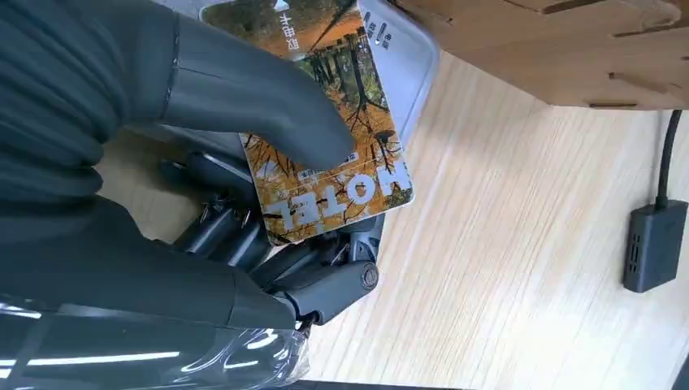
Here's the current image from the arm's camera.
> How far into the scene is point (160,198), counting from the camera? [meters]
I'd say 0.159 meters.
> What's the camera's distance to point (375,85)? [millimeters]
Looks like 126 millimeters.
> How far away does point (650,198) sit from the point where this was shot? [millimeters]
I'd say 284 millimeters.
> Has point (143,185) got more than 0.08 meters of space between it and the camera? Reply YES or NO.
YES.
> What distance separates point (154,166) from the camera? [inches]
The depth is 6.1 inches.
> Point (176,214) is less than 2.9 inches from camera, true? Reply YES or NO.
NO.
